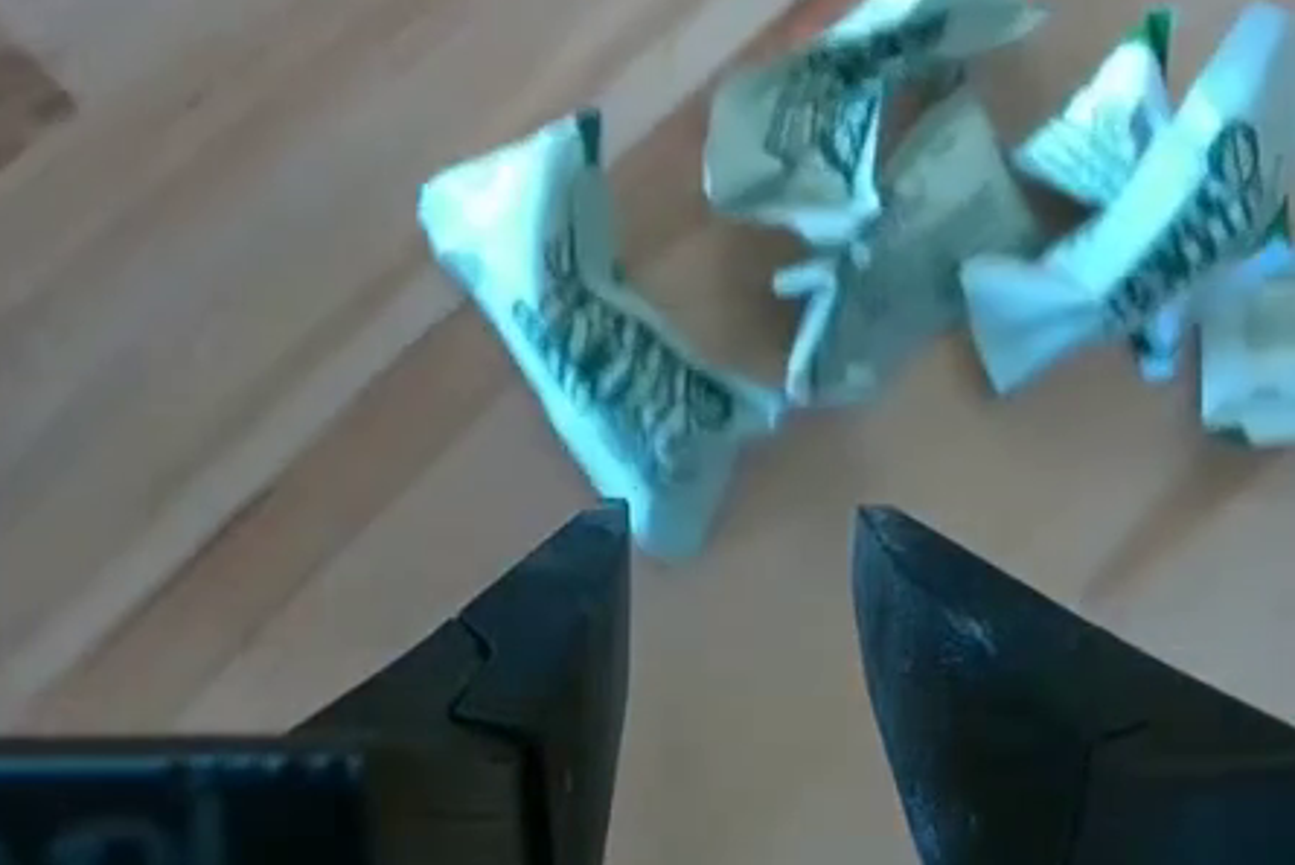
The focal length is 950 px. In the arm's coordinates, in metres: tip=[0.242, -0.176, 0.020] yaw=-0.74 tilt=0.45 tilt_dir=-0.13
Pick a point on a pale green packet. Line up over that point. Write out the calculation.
Pale green packet: at (656, 415)
Where the gripper would land: (708, 530)
Error right in the image: about -0.011 m
Error up in the image: about 0.016 m
Image right, in the arm's axes = (cos(yaw), sin(yaw)) = (cos(-0.74), sin(-0.74)) = (0.738, -0.674)
Image up, in the arm's axes = (-sin(yaw), cos(yaw)) = (0.674, 0.738)
Move = error right * image right + error up * image up = -0.011 * (0.738, -0.674) + 0.016 * (0.674, 0.738) = (0.003, 0.019) m
Target = tip + move = (0.242, -0.176) + (0.003, 0.019) = (0.245, -0.157) m
Distance to move = sqrt(0.003^2 + 0.019^2) = 0.019 m
Already lined up (within 0.02 m)? 0.019 < 0.02, so yes
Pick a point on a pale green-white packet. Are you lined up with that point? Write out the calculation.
Pale green-white packet: at (877, 289)
Where the gripper would land: (708, 530)
Error right in the image: about 0.025 m
Error up in the image: about 0.031 m
Image right, in the arm's axes = (cos(yaw), sin(yaw)) = (cos(-0.74), sin(-0.74)) = (0.738, -0.674)
Image up, in the arm's axes = (-sin(yaw), cos(yaw)) = (0.674, 0.738)
Move = error right * image right + error up * image up = 0.025 * (0.738, -0.674) + 0.031 * (0.674, 0.738) = (0.039, 0.006) m
Target = tip + move = (0.242, -0.176) + (0.039, 0.006) = (0.281, -0.170) m
Distance to move = sqrt(0.039^2 + 0.006^2) = 0.039 m
Lined up (within 0.02 m)? 0.039 >= 0.02, so no
